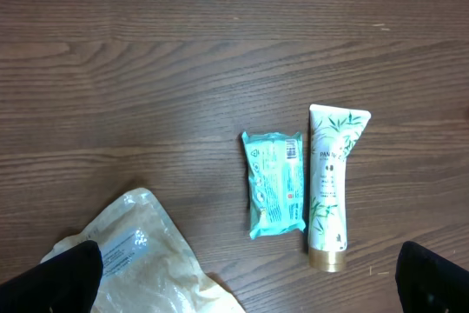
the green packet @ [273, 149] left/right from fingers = Right by 3.5 cm.
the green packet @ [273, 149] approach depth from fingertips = 24.5 cm.
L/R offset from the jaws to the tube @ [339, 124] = Right by 12.0 cm.
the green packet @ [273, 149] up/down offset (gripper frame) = Down by 7.1 cm.
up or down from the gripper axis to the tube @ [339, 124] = Down.
